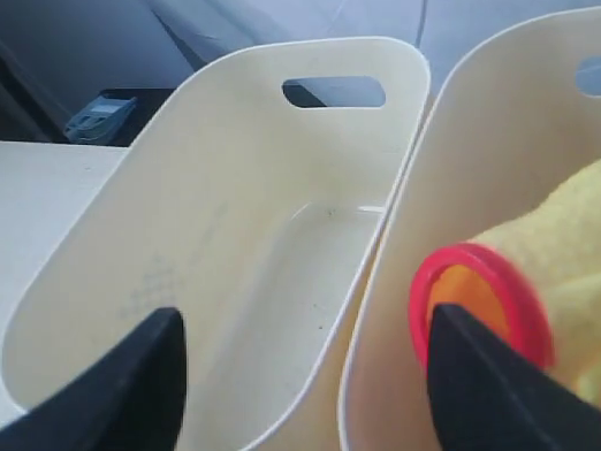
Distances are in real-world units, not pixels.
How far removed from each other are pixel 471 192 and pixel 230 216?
0.187 meters

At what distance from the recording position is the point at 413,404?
215 millimetres

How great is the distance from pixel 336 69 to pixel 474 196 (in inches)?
4.80

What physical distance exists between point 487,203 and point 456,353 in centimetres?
21.0

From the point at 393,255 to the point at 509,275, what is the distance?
0.074m

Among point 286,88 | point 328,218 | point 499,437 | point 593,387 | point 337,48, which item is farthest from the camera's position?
point 328,218

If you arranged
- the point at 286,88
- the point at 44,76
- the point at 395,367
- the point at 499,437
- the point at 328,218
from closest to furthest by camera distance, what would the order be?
the point at 499,437 < the point at 395,367 < the point at 286,88 < the point at 328,218 < the point at 44,76

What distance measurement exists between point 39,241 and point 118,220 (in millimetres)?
302

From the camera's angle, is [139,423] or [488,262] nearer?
[139,423]

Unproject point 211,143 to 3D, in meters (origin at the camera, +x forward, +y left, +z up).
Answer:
(0.389, 0.061, 0.057)

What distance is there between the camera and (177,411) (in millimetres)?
110

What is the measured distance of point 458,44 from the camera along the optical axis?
1.619 feet

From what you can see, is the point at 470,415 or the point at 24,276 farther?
the point at 24,276

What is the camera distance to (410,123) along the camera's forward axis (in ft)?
1.134

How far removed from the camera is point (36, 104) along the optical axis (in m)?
0.830

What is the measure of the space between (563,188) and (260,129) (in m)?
0.258

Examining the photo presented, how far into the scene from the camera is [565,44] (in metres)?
0.275

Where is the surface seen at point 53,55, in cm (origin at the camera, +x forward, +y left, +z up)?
(103.1, 44.9, 31.0)

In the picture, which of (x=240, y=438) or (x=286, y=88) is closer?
(x=240, y=438)

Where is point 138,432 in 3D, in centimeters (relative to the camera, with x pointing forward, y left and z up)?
(9.1, 2.5, -3.2)

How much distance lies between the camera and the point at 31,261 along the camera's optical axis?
1.881 ft

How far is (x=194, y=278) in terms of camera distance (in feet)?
1.261

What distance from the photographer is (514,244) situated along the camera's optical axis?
0.538 feet
